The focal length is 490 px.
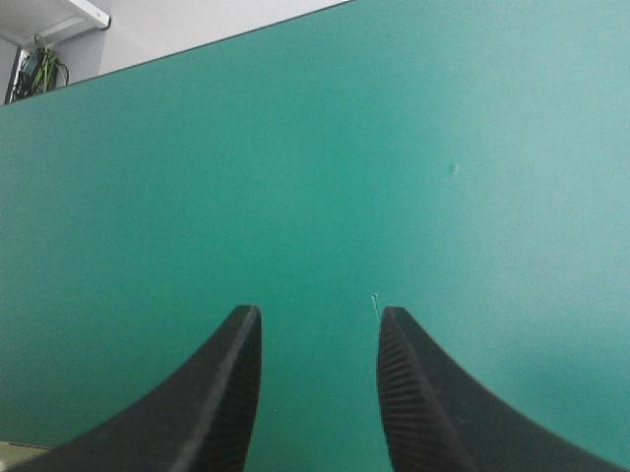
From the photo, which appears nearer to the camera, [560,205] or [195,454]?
[195,454]

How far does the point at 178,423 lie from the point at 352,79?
30.3 centimetres

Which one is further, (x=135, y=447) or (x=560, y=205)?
(x=560, y=205)

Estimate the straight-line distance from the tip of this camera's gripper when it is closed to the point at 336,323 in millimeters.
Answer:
175

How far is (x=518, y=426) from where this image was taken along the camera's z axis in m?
0.072

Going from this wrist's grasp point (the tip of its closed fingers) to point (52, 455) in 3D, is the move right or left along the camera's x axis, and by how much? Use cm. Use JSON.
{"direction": "left", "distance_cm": 3.4}

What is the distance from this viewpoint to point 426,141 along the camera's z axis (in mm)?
300

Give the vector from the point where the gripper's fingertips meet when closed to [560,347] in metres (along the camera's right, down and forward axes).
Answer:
(0.115, 0.031, 0.109)

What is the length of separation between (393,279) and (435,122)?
0.331 feet

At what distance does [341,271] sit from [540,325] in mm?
114

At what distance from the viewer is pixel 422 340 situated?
10.0 centimetres

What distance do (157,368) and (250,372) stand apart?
0.282 meters

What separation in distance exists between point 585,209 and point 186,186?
0.934ft

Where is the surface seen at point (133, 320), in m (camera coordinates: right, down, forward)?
(-0.142, 0.084, 0.385)

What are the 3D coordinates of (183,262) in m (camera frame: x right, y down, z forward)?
(-0.100, 0.038, 0.375)

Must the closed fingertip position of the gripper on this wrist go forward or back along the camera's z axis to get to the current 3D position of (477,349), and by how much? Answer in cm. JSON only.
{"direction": "forward", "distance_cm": 12.7}

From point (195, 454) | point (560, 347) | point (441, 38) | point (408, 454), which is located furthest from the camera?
point (441, 38)

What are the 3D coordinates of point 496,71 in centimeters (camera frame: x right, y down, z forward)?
(10.8, -8.4, 29.1)

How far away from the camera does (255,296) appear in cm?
33.0

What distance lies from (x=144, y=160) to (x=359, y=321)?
0.842 ft

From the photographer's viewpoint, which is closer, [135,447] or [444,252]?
[135,447]

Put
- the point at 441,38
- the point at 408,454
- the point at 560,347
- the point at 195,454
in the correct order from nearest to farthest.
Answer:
the point at 195,454 → the point at 408,454 → the point at 560,347 → the point at 441,38

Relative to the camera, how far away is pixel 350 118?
1.091 ft

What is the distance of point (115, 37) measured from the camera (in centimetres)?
72.6

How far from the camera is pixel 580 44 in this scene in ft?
0.884

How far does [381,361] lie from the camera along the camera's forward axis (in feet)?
0.377

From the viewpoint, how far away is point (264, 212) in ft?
1.137
